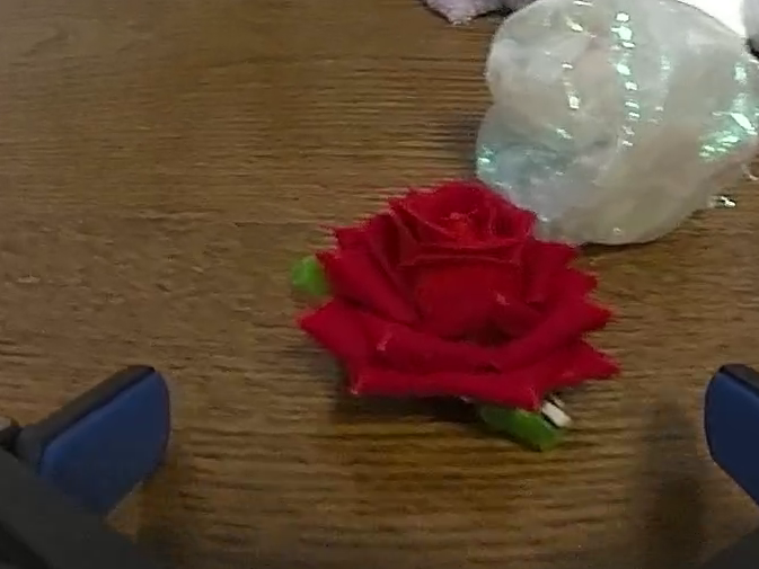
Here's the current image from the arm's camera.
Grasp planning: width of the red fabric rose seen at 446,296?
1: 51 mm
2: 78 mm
1
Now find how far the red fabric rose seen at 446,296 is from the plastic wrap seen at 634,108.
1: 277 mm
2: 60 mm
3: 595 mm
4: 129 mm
2
